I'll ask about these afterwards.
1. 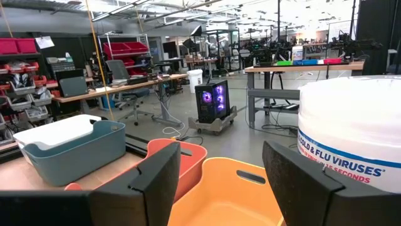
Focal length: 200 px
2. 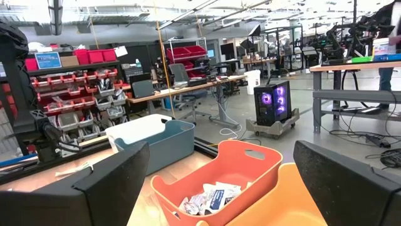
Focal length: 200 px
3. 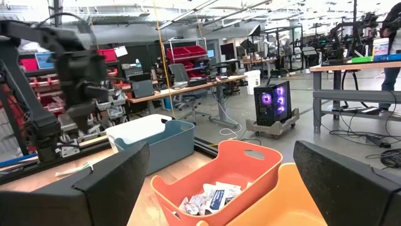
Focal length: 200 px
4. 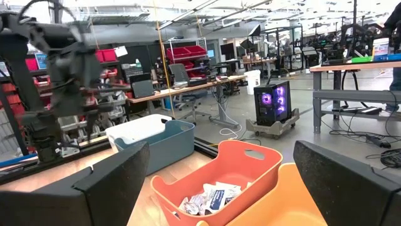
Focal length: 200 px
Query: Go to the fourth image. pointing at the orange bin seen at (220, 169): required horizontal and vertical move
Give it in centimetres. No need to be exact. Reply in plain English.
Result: That's 3 centimetres right and 21 centimetres down.
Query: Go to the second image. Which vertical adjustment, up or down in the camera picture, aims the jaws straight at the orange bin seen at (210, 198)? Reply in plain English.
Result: Move the hand down.
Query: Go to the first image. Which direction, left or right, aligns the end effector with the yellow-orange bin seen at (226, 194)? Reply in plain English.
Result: Right, no doubt.
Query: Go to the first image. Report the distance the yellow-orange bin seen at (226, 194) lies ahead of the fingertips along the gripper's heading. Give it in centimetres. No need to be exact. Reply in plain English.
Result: The yellow-orange bin seen at (226, 194): 18 centimetres.
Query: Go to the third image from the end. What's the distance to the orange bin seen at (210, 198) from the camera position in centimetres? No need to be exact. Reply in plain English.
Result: Close to 35 centimetres.
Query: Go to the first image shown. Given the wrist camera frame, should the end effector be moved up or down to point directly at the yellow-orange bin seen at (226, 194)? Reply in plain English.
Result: Looks like down.
